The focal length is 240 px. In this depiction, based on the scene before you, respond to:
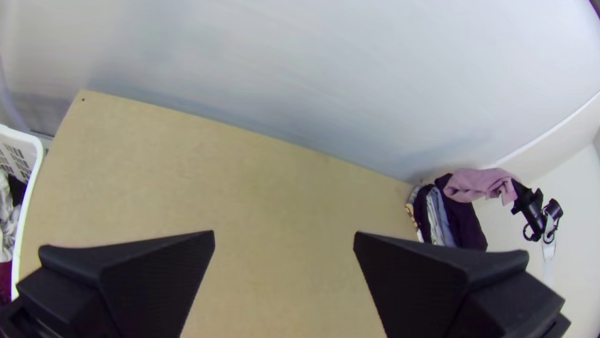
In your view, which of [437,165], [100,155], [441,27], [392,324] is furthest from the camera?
[437,165]

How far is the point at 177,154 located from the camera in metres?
0.389

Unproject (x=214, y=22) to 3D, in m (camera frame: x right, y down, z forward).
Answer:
(-0.144, -0.260, 0.337)

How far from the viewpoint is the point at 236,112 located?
55.4 centimetres

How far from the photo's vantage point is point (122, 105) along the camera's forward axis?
14.09 inches

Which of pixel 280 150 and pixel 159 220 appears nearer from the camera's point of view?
pixel 159 220

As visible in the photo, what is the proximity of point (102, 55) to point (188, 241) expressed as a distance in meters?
0.515

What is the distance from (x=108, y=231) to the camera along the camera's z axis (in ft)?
0.873

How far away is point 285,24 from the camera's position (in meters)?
0.363

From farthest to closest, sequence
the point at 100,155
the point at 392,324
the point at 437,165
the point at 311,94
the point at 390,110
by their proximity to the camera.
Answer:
the point at 437,165
the point at 390,110
the point at 311,94
the point at 100,155
the point at 392,324

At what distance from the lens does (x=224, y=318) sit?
1.011 ft

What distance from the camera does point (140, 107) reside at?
0.380 meters

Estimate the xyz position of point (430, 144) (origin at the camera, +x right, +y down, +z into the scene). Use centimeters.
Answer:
(45.5, -8.8, 72.9)

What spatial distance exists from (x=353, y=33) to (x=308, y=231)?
0.403 m

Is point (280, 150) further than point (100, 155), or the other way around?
point (280, 150)

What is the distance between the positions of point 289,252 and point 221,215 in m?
0.146

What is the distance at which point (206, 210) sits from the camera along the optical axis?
376 millimetres

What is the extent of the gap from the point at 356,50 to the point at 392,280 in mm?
450

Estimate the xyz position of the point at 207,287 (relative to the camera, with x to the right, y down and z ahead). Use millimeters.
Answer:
(-144, 187, 319)

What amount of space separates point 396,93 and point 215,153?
44.4cm

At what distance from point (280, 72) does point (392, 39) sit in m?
0.242

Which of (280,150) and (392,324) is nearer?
(392,324)

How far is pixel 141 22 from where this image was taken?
0.293 m
